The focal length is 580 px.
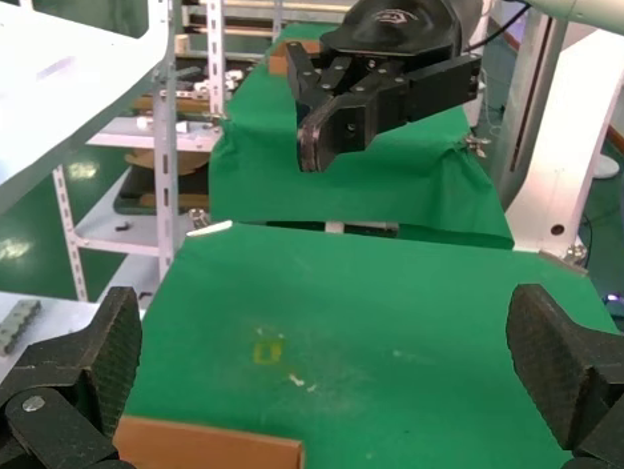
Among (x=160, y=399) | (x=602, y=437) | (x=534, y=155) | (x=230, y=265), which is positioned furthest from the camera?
(x=534, y=155)

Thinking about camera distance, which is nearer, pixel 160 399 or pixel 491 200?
pixel 160 399

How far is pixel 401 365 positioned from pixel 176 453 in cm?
27.6

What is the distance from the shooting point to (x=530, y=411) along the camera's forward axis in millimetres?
623

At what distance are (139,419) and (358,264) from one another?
420mm

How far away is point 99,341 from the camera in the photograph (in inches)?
4.79

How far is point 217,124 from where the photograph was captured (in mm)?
1488

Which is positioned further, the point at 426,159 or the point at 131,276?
the point at 131,276

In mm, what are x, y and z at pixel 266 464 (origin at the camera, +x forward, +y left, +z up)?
(508, 41, -207)

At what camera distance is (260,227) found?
919 millimetres

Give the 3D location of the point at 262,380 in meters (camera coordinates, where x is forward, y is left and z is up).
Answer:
(0.631, 0.055, -0.161)

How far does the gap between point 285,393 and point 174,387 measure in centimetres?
12.0

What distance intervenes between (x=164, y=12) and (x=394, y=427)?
1.758 ft

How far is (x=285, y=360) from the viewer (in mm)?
662

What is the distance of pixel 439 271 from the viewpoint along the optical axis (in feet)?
2.784

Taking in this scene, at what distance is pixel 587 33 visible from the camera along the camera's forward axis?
167.1 cm

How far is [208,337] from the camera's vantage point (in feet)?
2.248

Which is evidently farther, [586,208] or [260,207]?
[586,208]

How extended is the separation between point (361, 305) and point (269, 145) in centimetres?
69.2

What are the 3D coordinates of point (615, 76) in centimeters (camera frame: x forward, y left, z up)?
(170.2, -85.6, 44.5)

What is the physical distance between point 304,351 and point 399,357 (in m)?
0.113

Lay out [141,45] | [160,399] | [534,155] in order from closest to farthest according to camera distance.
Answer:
[160,399]
[141,45]
[534,155]

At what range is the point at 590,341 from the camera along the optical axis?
4.98 inches
